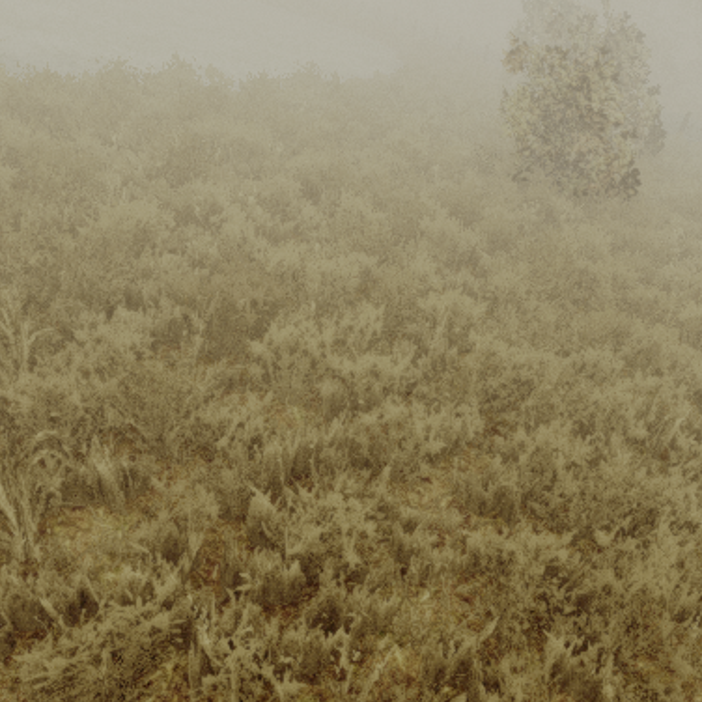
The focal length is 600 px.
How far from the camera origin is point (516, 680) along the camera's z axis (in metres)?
2.40

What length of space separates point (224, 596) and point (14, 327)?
6.88ft

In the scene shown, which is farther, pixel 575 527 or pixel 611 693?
pixel 575 527

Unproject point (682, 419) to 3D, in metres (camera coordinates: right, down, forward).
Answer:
(2.63, 0.54, 4.37)

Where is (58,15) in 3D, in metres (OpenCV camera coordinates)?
(-8.57, -10.14, 19.64)

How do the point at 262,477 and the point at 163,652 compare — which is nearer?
the point at 163,652

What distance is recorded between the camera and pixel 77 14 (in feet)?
68.0

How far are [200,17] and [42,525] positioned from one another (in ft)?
91.0

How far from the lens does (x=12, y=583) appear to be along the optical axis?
294cm

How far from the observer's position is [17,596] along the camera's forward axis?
2945 millimetres

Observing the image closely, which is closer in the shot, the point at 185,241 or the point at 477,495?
the point at 477,495

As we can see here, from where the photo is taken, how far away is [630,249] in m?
8.05

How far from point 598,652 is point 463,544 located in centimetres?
98

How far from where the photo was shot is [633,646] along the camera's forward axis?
319 centimetres

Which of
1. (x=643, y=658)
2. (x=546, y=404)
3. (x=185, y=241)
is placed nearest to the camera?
(x=643, y=658)

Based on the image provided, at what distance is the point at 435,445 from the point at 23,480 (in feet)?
7.11

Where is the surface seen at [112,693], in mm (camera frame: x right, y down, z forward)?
(-985, 1467, 2786)

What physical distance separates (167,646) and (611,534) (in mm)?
2369

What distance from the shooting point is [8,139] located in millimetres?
7028

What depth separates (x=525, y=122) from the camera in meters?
9.04

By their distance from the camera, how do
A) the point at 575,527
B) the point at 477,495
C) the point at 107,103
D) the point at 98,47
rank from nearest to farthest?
1. the point at 575,527
2. the point at 477,495
3. the point at 107,103
4. the point at 98,47

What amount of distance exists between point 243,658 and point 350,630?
689 mm

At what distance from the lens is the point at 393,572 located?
11.4ft
